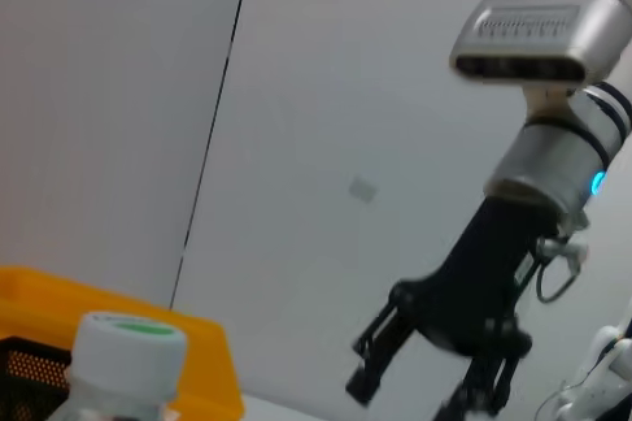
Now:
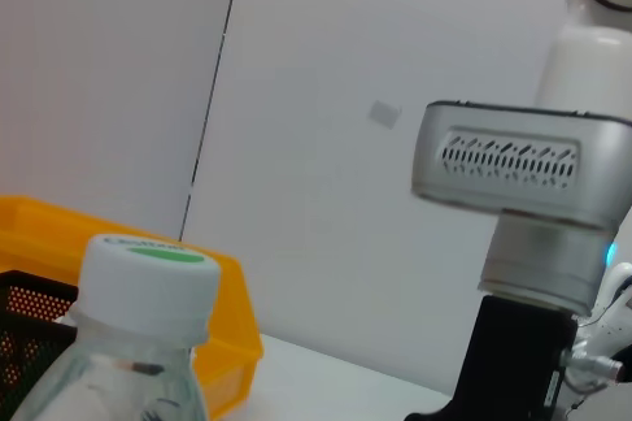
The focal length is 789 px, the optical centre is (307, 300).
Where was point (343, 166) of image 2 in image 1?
[325, 237]
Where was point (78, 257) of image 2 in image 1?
[73, 327]
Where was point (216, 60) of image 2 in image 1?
[207, 139]
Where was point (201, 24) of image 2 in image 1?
[193, 106]
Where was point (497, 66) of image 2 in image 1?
[466, 147]
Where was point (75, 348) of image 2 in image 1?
[69, 404]
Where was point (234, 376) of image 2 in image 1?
out of view
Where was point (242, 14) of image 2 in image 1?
[231, 98]
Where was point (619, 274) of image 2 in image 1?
[603, 338]
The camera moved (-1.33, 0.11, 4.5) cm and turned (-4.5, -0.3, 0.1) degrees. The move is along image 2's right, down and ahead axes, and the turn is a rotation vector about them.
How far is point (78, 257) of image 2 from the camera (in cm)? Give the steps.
In image 1: (73, 327)
Lens distortion: small
With the camera's turn undone = (73, 327) rotated by (4.5, 0.3, -0.1) degrees = (77, 265)
Parallax in y = 265 - 257 = 8 px, too small to triangulate
Depth ≈ 44.3 cm
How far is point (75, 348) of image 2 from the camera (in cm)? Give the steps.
In image 1: (69, 404)
Lens distortion: small
With the camera's turn undone = (69, 404) rotated by (4.5, 0.3, -0.1) degrees = (75, 342)
Parallax in y = 342 - 348 = -6 px, too small to triangulate
Depth ≈ 18.6 cm
